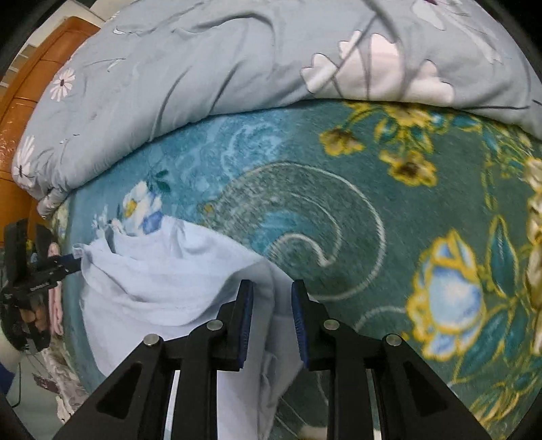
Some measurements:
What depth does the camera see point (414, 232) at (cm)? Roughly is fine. Around 11 cm.
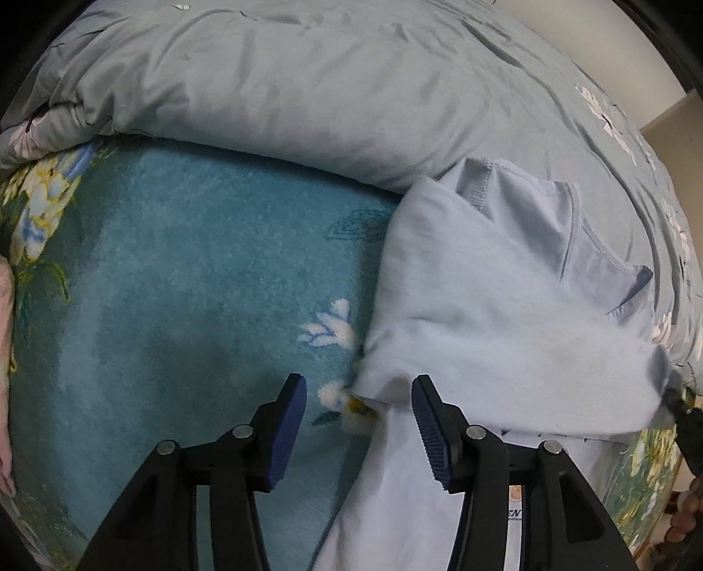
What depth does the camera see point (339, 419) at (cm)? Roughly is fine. Around 15 cm.
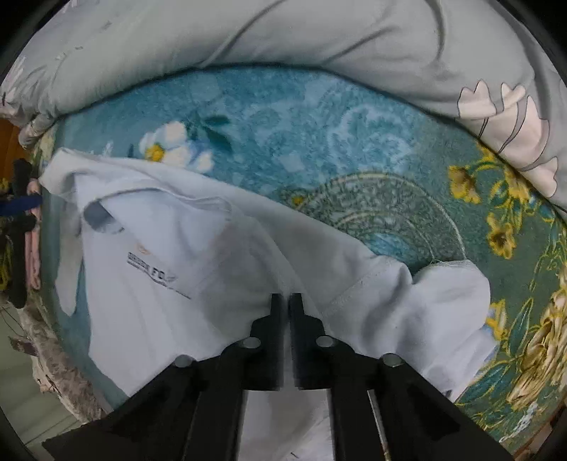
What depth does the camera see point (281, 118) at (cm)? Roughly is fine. Around 14 cm.
